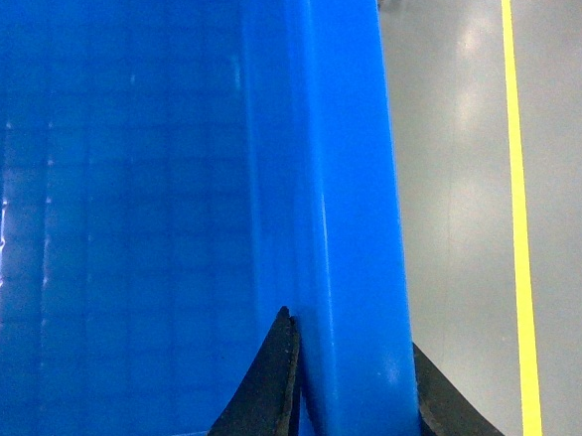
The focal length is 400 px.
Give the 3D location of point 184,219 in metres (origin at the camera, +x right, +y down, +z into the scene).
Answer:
(-0.060, 0.001, 0.226)

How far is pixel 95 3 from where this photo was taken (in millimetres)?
243

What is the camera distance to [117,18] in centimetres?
24.2

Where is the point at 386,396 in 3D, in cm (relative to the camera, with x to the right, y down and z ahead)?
(1.6, 3.0, 6.5)

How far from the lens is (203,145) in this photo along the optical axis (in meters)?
0.233

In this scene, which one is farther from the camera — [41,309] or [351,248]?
[41,309]

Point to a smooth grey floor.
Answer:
[453,179]

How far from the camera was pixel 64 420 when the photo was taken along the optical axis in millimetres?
199

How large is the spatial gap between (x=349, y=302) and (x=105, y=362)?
186mm

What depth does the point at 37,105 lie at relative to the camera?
0.228 meters

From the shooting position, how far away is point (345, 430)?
0.065 meters

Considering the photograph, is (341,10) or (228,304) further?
(228,304)

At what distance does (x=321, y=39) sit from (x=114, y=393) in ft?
0.673

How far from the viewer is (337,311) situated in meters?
0.068

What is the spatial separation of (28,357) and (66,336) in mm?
19

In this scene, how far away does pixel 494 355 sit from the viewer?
1.152m

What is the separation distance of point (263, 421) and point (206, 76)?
218 mm

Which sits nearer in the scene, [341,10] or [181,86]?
[341,10]
